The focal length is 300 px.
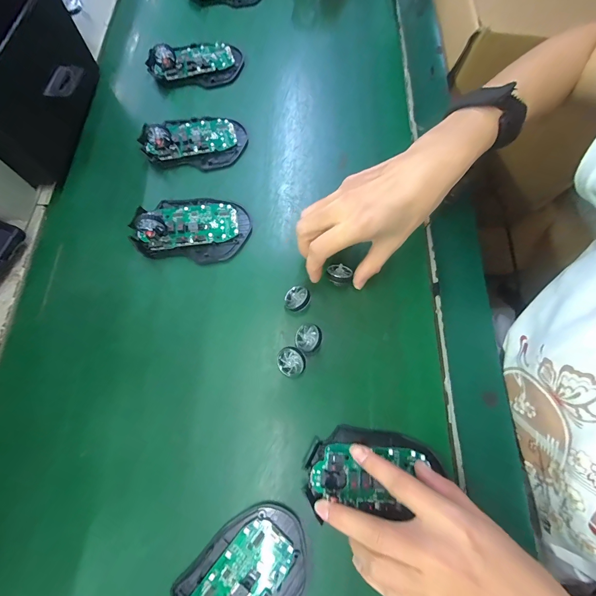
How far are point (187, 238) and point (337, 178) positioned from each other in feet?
0.601

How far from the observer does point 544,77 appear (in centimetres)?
29.1

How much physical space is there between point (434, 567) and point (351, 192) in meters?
0.260

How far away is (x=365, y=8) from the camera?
0.455m

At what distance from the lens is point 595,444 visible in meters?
0.206

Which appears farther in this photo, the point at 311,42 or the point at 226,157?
the point at 311,42

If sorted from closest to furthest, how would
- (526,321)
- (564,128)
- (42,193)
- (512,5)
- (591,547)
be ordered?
(591,547) < (526,321) < (42,193) < (564,128) < (512,5)

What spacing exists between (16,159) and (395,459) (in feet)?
1.466

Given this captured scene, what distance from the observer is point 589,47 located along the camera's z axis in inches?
10.42

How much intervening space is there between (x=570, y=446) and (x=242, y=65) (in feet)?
1.737

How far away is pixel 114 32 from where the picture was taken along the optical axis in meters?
0.423

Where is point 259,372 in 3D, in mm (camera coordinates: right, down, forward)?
(-37, 71, 290)

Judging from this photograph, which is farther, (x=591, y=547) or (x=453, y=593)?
(x=591, y=547)

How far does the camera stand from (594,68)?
27.2 cm

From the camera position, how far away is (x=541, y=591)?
0.178 meters

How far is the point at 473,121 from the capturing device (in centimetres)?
24.6

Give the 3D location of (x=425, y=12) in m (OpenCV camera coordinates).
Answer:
(0.186, -0.415, 0.444)

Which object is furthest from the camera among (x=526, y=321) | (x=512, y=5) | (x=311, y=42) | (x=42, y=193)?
(x=512, y=5)

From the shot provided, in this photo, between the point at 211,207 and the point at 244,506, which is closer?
the point at 244,506

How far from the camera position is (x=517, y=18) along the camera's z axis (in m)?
0.572

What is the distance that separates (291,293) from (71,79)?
12.47 inches

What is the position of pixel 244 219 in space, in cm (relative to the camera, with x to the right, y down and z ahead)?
(-5.7, -8.3, 32.2)

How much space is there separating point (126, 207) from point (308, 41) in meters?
0.339
